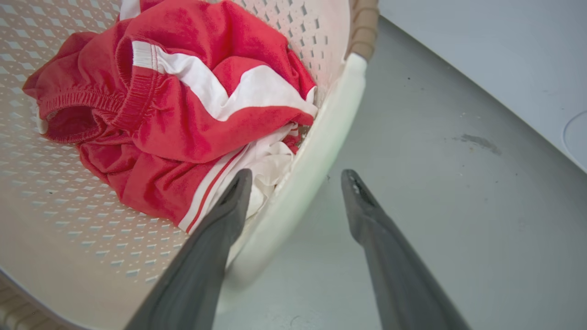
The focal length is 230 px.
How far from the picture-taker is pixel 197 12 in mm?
207

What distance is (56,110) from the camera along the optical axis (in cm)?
20.7

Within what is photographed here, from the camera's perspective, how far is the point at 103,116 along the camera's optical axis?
204 millimetres

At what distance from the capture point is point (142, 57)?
0.194 metres

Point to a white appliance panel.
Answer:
(504, 55)

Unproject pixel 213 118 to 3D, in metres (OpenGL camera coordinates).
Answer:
(-0.070, 0.041, -0.205)

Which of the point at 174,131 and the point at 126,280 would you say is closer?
the point at 126,280

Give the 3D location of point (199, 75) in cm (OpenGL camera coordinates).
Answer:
(-8.2, 7.9, -20.2)

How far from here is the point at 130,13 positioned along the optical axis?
255 millimetres

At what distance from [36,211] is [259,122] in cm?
18.1

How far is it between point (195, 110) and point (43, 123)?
0.156 metres

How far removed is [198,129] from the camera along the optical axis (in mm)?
204

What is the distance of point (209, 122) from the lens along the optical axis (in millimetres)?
205

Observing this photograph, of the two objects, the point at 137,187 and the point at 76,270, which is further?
the point at 137,187

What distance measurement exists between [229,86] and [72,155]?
0.586 feet

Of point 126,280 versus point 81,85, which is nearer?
point 126,280

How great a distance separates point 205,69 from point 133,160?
111 millimetres

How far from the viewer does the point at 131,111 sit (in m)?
0.200
